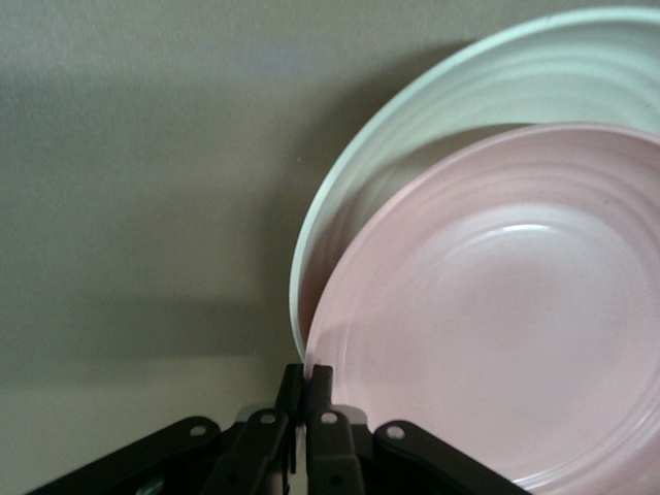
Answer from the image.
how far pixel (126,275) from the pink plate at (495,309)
around 6.7 inches
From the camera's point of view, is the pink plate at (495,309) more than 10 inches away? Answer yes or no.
no
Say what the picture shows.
The picture shows a black gripper at the rim of a pink plate that lies in front of a pale plate on a plain surface.
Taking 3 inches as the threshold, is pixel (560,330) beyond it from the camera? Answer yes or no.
yes
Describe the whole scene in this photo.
A pink plate overlaps a larger pale, whitish-green plate on the right side of the view, against a plain grey-beige surface. A black gripper reaches in from the bottom, with its fingertips close together at the edge of the pink plate. Soft shadows fall across the surface on the left.
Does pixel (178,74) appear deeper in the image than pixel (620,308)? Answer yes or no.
no
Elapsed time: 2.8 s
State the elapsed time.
The elapsed time is 2.8 s.
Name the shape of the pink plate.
Round
